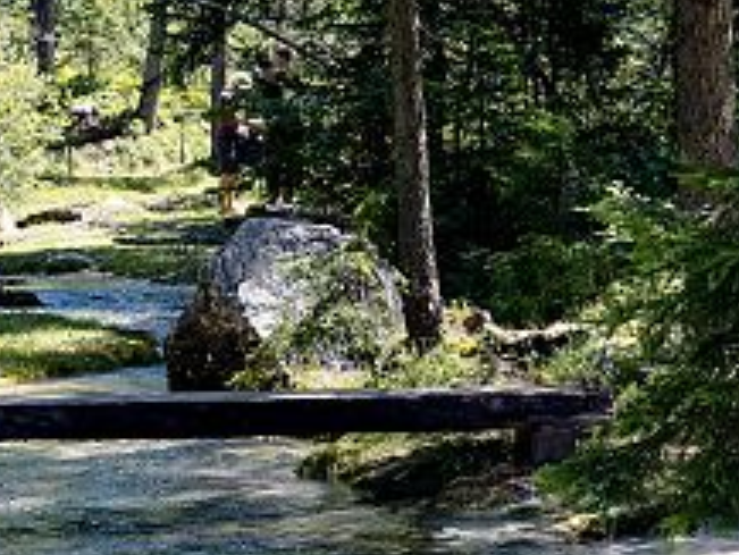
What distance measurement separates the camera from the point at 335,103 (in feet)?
64.4

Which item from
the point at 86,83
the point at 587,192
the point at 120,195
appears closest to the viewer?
the point at 587,192

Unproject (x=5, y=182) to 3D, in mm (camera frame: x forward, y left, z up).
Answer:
(31731, 5752, 1508)

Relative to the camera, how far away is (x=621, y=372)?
8274mm

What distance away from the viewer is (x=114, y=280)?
26173 millimetres

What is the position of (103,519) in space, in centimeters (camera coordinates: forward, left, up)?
(1291, 170, -155)

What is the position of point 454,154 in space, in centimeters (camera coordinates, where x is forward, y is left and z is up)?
(1861, -77, 112)

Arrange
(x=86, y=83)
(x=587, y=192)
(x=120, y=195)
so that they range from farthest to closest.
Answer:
(x=86, y=83), (x=120, y=195), (x=587, y=192)

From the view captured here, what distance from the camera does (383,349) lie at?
1553cm

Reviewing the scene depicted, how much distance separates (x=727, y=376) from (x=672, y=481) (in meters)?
0.46

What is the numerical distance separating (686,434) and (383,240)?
1072 centimetres

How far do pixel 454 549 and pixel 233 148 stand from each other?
21.3m

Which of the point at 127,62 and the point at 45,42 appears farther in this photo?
the point at 127,62

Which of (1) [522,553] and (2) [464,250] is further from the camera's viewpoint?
(2) [464,250]

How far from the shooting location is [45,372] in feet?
62.4

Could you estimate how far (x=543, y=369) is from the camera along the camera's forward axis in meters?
14.3

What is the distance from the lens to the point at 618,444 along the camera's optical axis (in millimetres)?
8304

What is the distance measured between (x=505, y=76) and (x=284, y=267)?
329 cm

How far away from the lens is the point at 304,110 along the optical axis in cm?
1974

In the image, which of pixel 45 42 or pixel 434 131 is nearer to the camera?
pixel 434 131

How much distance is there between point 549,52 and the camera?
746 inches

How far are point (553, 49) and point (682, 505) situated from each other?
1170 centimetres

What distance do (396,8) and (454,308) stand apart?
262 centimetres
